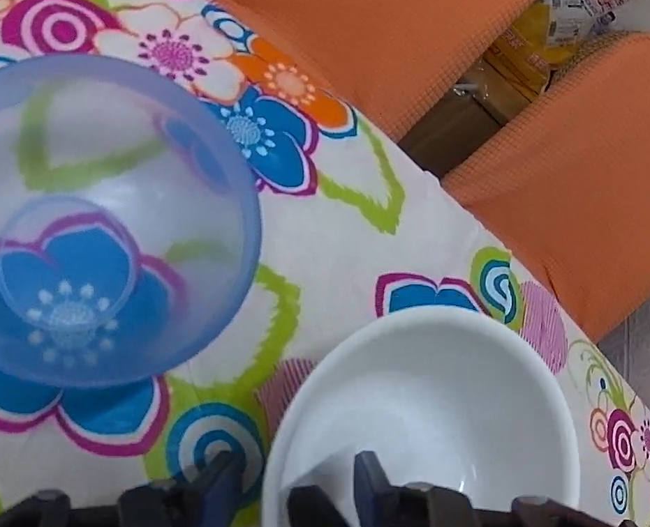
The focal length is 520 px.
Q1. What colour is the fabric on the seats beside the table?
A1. Orange

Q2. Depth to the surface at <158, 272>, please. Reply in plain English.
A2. The distance from the camera to the surface at <158, 272> is 17.3 cm.

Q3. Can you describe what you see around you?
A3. I'm looking down at a table covered with a cloth printed with bright flowers and circles. Two bowls sit on it, one see-through and bluish, the other white, with my dark gripper showing at the bottom. Beyond the table are fabric-covered seats with some packages behind them.

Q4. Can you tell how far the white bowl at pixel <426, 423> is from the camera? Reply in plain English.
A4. The photo places the white bowl at pixel <426, 423> at a depth of 18.2 cm.

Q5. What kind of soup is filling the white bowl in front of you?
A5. There is no soup in the white bowl; it looks empty.

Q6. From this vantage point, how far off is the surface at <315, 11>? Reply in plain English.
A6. In this image, the depth of the surface at <315, 11> is roughly 60.4 cm.

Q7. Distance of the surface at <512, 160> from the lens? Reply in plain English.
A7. The distance from the camera to the surface at <512, 160> is 66.6 cm.

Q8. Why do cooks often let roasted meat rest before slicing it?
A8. Resting helps the meat hold on to its juices when it is cut.

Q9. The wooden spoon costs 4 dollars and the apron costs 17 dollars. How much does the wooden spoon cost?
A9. 4 dollars

